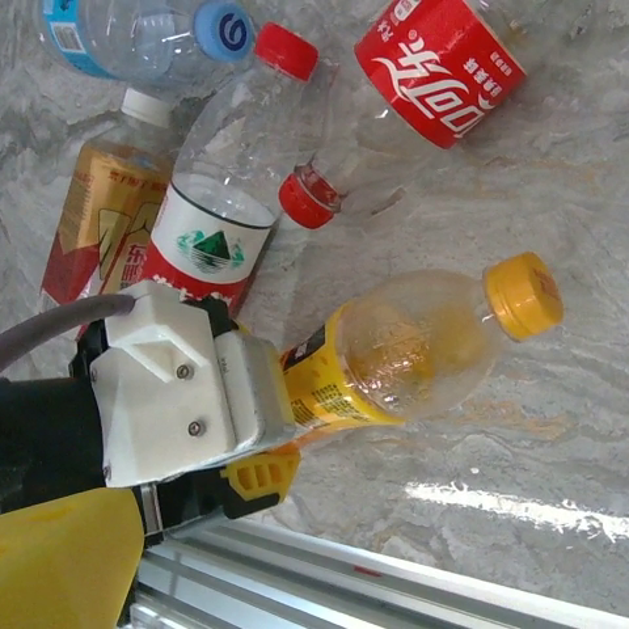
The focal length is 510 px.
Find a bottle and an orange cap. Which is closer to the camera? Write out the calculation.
Bottle: at (401, 354), depth ~ 19.5 cm
Orange cap: at (520, 288), depth ~ 17.3 cm
Comparison: 17.3 < 19.5
Answer: orange cap
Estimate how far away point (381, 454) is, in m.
0.285
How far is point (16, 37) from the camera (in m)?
0.543
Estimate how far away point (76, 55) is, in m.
0.353
